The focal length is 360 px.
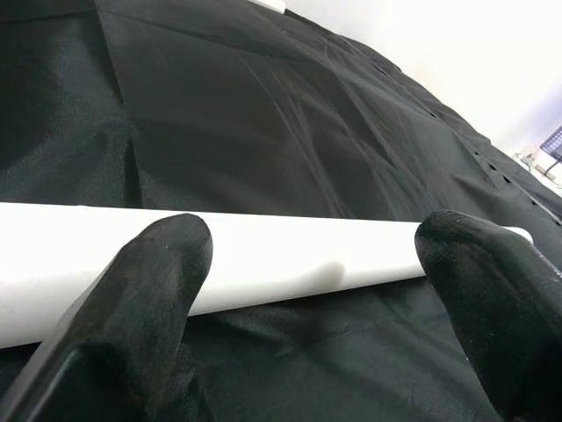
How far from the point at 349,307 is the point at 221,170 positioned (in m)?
0.101

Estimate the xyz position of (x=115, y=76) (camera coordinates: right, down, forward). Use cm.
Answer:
(-10.4, -8.3, 21.7)

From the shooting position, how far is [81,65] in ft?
0.687

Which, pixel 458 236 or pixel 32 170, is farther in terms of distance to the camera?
pixel 32 170

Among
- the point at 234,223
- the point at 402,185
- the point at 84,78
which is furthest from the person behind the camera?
the point at 402,185

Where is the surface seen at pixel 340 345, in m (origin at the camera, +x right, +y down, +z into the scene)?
(0.024, 0.057, 0.150)

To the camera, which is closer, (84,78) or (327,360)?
(327,360)

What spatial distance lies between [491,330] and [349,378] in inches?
3.39

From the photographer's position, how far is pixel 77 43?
223mm

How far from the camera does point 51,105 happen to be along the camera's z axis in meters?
0.174

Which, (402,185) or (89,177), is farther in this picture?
(402,185)

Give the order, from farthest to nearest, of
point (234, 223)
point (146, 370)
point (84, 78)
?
point (84, 78), point (234, 223), point (146, 370)

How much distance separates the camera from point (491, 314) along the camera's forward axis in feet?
0.223

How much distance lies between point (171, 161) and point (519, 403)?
6.72 inches

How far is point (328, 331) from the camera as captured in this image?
0.153m

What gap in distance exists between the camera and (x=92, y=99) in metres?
0.192

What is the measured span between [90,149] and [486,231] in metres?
0.167

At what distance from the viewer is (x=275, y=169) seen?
0.227 metres

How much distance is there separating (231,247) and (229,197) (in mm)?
72

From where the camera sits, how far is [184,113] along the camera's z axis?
223 mm

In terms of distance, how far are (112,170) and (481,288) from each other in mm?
156

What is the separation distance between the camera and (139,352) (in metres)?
0.060

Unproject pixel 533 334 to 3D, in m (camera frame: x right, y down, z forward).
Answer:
(0.042, 0.021, 0.059)
